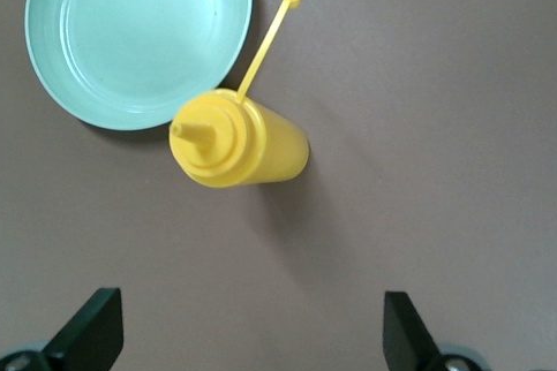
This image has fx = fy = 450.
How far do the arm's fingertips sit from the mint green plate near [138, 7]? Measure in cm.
30
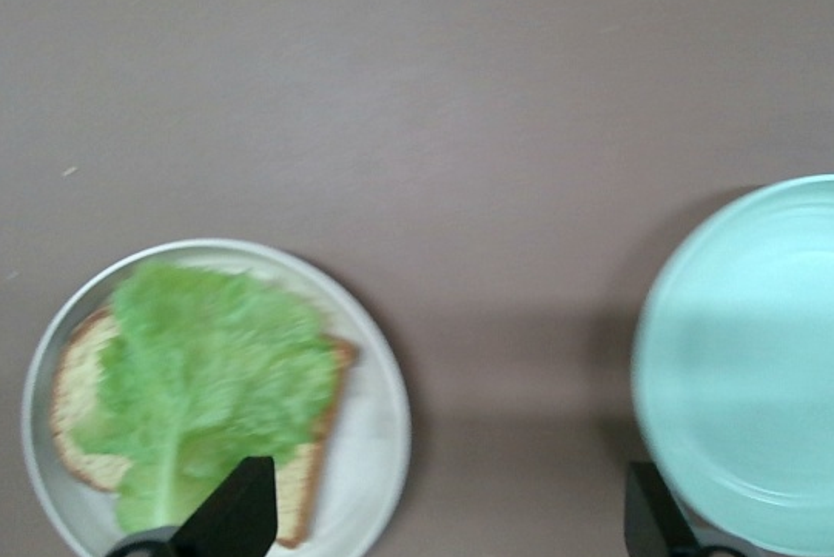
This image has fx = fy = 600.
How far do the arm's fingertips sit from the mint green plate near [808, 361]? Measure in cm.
24
